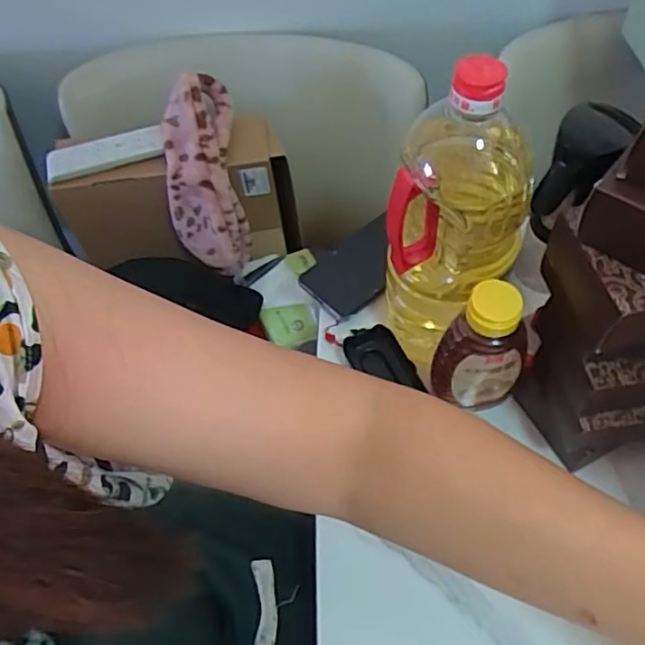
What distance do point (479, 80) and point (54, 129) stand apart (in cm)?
61.1

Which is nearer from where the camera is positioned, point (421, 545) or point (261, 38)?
point (421, 545)

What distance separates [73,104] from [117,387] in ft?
2.053

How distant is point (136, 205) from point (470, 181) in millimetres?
403

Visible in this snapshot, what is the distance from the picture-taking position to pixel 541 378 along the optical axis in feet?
1.765

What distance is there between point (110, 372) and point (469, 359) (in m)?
0.309

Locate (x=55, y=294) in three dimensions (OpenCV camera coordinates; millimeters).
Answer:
(-111, -12, 256)

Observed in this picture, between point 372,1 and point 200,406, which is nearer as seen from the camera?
point 200,406

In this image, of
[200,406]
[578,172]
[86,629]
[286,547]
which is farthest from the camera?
[286,547]

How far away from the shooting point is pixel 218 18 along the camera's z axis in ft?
2.647

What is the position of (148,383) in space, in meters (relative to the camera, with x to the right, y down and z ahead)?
(-0.078, 0.027, 0.275)

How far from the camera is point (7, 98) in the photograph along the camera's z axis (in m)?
0.791

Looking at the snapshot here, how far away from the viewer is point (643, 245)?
0.368 metres

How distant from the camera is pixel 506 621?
0.471 meters

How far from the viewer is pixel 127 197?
0.719m

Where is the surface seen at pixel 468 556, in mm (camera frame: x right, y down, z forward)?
(76, 122, 321)

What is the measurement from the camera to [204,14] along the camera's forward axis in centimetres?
80.4

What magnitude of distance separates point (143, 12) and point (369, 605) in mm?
778

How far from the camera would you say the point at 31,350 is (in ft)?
0.806

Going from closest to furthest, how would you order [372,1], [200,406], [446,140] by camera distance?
[200,406] → [446,140] → [372,1]

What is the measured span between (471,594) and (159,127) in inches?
23.14

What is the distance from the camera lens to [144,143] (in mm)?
712

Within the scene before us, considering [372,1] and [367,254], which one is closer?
[367,254]
